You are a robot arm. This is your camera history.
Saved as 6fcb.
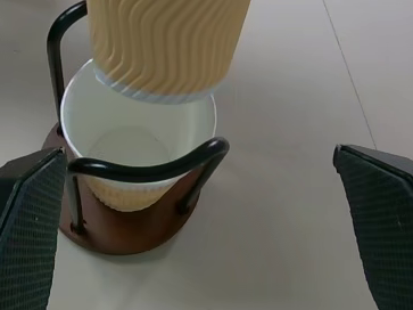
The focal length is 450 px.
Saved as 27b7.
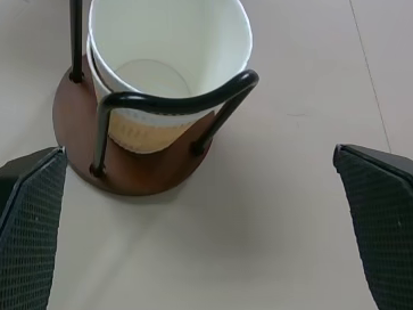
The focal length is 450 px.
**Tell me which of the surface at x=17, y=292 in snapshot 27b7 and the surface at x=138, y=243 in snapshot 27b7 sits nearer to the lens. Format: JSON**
{"result": "surface at x=17, y=292 in snapshot 27b7"}

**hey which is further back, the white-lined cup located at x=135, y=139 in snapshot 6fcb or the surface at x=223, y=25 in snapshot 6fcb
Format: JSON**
{"result": "white-lined cup located at x=135, y=139 in snapshot 6fcb"}

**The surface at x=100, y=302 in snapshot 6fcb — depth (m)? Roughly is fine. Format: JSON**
{"result_m": 0.27}

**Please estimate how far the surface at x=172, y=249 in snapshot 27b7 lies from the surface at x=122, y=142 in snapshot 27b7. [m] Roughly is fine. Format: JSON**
{"result_m": 0.07}

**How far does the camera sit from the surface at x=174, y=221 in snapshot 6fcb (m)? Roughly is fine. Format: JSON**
{"result_m": 0.28}

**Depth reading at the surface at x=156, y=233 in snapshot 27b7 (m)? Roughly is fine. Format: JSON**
{"result_m": 0.28}

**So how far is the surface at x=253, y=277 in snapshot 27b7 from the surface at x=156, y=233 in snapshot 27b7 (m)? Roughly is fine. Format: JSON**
{"result_m": 0.07}

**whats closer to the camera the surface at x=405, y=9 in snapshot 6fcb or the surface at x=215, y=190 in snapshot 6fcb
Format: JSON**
{"result": "surface at x=215, y=190 in snapshot 6fcb"}

